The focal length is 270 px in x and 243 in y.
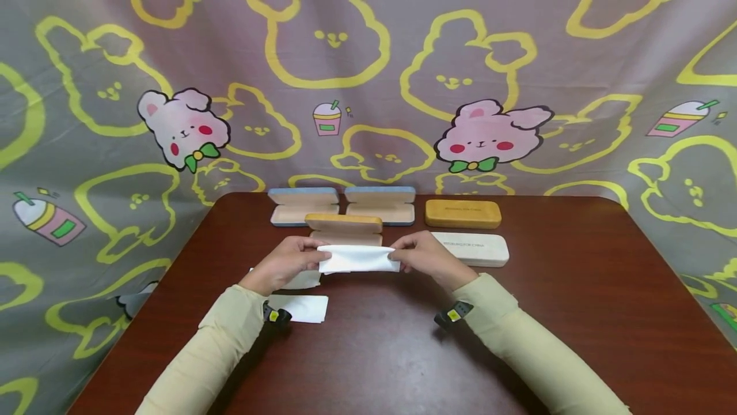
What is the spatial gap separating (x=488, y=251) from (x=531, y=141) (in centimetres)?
24.4

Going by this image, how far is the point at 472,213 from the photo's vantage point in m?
0.589

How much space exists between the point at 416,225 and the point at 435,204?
68mm

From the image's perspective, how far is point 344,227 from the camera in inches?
23.17

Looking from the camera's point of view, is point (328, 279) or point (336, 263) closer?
point (336, 263)

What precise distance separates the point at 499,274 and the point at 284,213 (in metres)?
0.489

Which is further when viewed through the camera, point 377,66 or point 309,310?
point 309,310

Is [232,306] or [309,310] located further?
[309,310]

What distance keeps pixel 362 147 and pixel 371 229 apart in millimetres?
199

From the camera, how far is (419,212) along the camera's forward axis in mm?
676

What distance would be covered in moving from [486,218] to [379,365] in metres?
0.377

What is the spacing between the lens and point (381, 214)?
676 millimetres

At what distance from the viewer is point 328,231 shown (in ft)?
1.977

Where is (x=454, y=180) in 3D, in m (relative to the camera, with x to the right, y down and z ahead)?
(0.203, -0.072, 0.645)

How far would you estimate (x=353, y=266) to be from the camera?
0.481 meters

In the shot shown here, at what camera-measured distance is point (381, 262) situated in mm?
476

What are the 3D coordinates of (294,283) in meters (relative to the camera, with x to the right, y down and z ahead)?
(-0.145, 0.164, 0.529)

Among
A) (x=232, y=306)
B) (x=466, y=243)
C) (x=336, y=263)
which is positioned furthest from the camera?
(x=466, y=243)

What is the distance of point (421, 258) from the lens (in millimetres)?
417

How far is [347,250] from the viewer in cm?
48.5

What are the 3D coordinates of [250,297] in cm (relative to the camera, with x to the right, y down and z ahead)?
(-16.8, 14.0, 38.4)

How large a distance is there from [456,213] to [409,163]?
6.31 inches

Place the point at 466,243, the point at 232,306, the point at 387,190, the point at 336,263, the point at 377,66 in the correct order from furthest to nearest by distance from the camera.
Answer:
1. the point at 387,190
2. the point at 466,243
3. the point at 336,263
4. the point at 377,66
5. the point at 232,306
